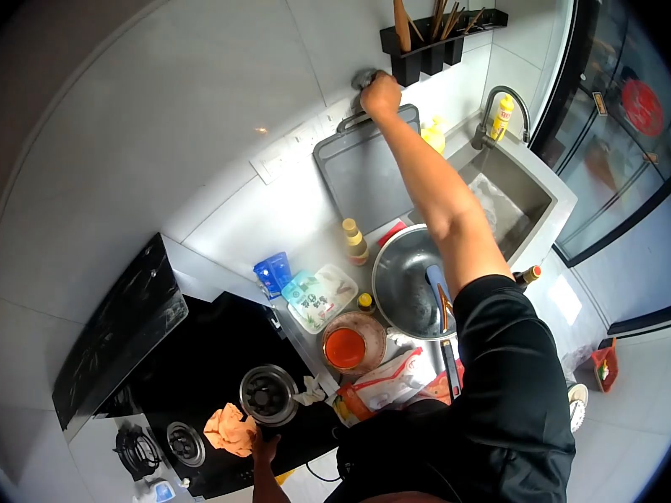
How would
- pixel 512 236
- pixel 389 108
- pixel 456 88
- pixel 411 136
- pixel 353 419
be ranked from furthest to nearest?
pixel 512 236
pixel 456 88
pixel 353 419
pixel 389 108
pixel 411 136

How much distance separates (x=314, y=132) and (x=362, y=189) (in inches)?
8.53

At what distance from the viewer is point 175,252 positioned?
0.468 metres

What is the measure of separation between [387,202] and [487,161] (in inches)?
23.56

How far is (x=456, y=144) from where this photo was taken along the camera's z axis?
2.947ft

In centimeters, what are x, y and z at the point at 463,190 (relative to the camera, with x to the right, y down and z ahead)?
(17.4, -8.4, 31.3)

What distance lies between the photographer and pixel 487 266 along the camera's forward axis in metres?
0.251

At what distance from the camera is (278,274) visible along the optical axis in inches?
31.06

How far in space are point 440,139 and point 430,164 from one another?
0.454 m

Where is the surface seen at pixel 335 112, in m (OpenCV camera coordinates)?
(0.003, -0.303, 0.504)

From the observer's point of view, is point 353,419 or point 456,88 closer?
point 353,419

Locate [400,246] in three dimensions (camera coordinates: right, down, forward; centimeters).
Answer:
(20.5, -1.7, 79.4)

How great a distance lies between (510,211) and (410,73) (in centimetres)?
80.0

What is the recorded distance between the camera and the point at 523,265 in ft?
4.443

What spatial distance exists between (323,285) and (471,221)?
57.4cm

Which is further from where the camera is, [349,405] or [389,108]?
[349,405]

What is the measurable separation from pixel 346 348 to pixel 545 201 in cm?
97.8

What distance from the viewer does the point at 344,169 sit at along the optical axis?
0.613 metres

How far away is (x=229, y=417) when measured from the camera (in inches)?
28.01

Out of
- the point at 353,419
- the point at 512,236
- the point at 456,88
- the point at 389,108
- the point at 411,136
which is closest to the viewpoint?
the point at 411,136

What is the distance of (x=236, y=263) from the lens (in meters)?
0.712

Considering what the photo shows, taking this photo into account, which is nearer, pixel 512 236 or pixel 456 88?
pixel 456 88

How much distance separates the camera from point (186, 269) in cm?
48.2
